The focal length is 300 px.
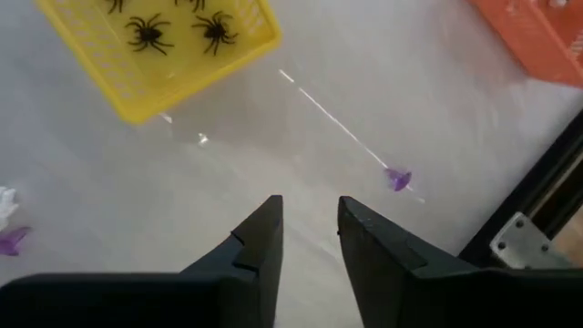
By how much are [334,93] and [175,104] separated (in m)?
0.134

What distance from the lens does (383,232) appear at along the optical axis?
0.251ft

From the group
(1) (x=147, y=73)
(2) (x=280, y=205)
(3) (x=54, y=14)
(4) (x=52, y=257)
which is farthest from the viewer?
(4) (x=52, y=257)

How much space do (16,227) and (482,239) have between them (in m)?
0.441

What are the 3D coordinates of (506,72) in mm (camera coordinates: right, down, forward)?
(218, -90, 293)

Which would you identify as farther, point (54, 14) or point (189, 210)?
point (189, 210)

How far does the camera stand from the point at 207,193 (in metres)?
0.258

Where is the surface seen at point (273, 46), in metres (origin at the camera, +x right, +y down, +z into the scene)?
(-0.010, -0.074, 0.188)

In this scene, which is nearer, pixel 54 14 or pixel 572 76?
pixel 54 14

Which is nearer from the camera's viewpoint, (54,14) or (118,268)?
(54,14)

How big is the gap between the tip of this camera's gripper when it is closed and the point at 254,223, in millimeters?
34

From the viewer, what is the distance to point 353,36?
0.253m

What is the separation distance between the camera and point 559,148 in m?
0.320

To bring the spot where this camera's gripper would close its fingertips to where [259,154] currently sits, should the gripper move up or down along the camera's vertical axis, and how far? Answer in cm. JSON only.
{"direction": "up", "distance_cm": 2.6}

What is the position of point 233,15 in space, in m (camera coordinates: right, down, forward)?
(-0.042, -0.112, 0.224)

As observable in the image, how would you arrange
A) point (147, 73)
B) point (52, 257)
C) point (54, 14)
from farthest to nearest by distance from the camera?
point (52, 257) → point (147, 73) → point (54, 14)

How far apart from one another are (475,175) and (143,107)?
0.323 meters

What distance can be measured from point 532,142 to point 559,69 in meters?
0.091

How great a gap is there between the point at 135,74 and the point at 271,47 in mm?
108

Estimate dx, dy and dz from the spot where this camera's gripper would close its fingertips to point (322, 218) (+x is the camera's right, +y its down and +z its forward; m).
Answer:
(0.021, 0.035, 0.178)

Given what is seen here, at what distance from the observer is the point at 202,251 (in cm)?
26.9

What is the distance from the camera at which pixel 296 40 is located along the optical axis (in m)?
0.244

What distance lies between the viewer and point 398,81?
0.271 meters

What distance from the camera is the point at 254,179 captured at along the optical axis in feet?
0.867

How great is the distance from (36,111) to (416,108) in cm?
31.6

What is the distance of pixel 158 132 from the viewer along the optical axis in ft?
0.782

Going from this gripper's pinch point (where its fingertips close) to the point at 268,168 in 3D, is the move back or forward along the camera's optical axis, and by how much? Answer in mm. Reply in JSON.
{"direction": "forward", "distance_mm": 156}
